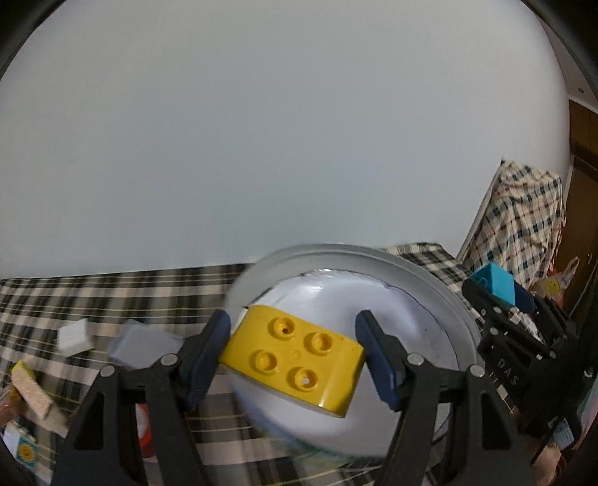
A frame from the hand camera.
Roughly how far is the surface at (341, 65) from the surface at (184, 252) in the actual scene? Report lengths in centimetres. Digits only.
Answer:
36.1
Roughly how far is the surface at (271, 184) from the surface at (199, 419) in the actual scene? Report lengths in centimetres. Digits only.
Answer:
29.4
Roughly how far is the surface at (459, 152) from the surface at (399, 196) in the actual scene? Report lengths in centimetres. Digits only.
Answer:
21.1
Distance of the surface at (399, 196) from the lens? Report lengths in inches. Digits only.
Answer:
15.3
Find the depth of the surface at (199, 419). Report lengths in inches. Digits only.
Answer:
5.9
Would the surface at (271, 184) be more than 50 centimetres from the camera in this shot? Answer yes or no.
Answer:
no
